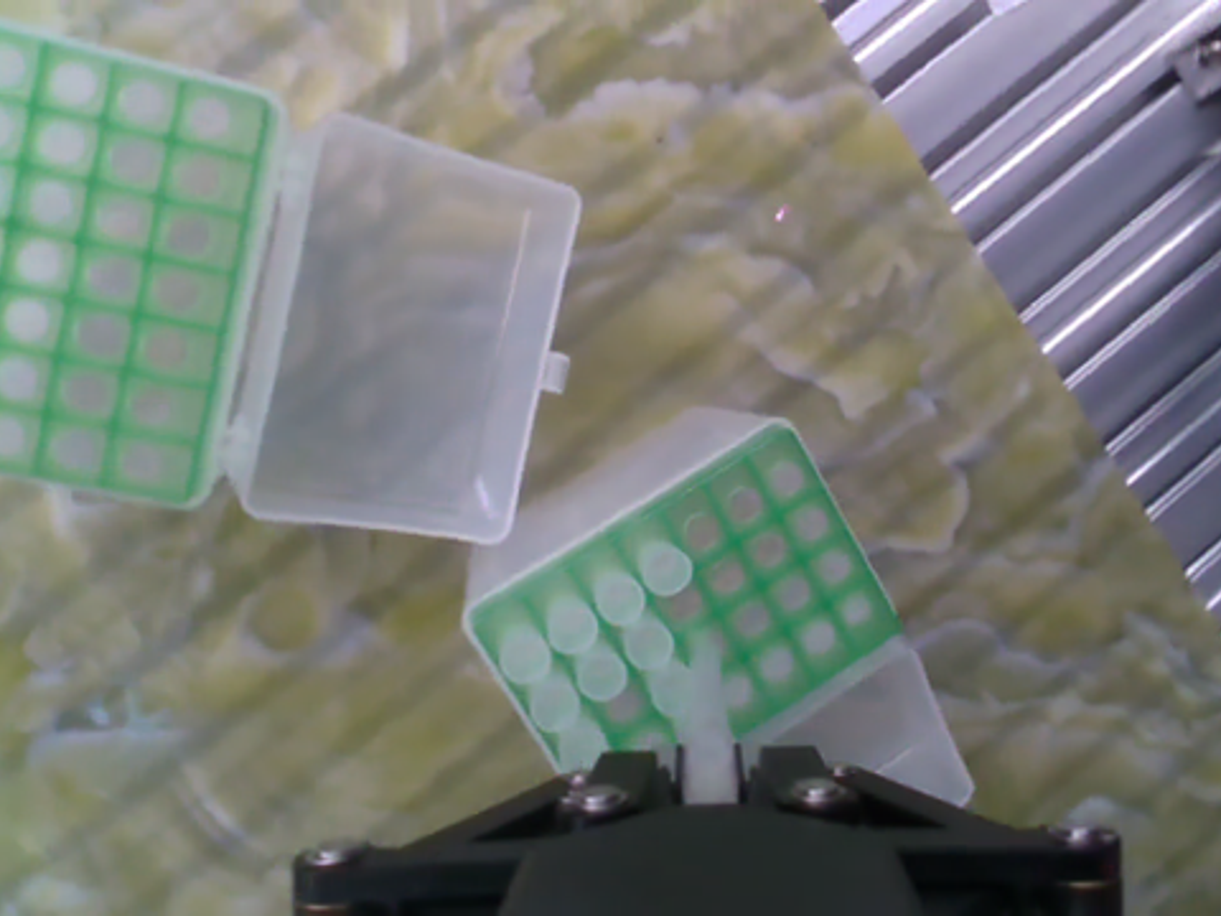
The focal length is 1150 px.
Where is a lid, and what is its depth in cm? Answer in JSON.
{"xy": [403, 367], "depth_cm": 47.4}
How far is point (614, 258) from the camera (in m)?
0.491
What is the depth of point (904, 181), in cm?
51.8
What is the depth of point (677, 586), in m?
0.359
